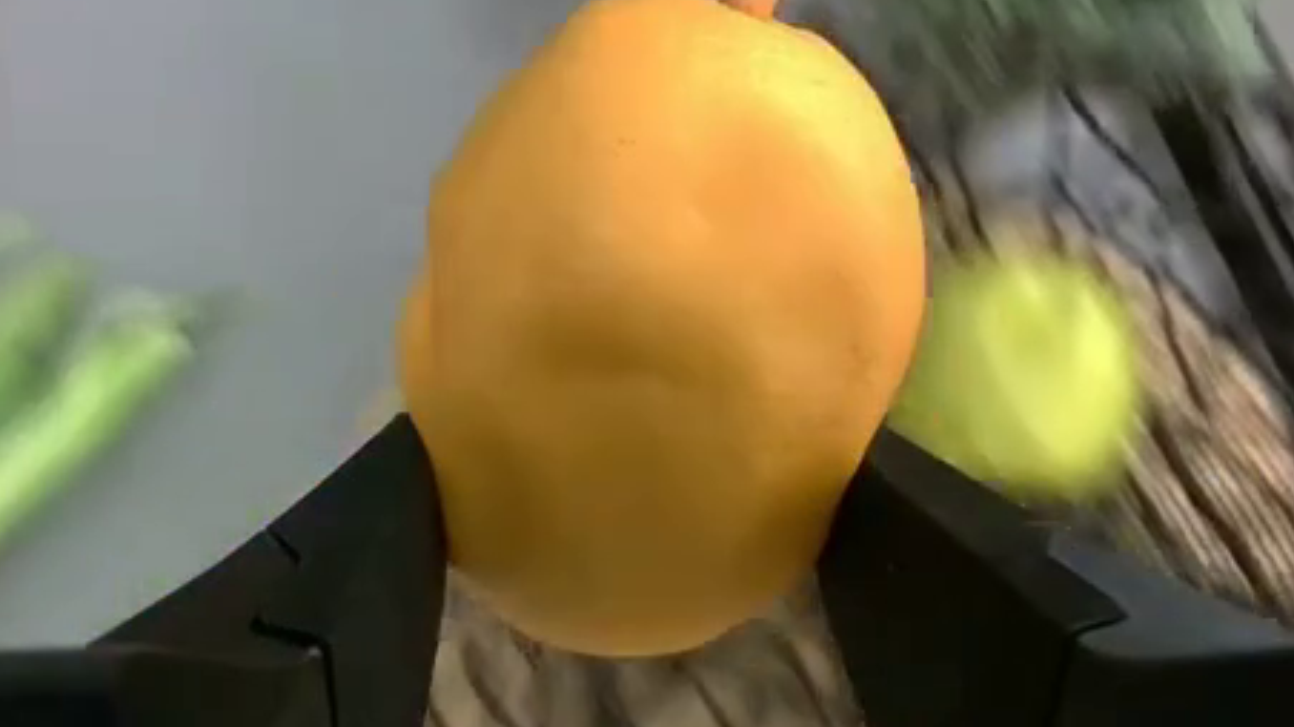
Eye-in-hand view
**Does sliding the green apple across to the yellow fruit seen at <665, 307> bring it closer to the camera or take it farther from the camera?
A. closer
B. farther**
A

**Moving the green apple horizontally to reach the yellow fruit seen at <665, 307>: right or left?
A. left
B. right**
A

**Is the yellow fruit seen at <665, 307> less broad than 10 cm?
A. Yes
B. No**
A

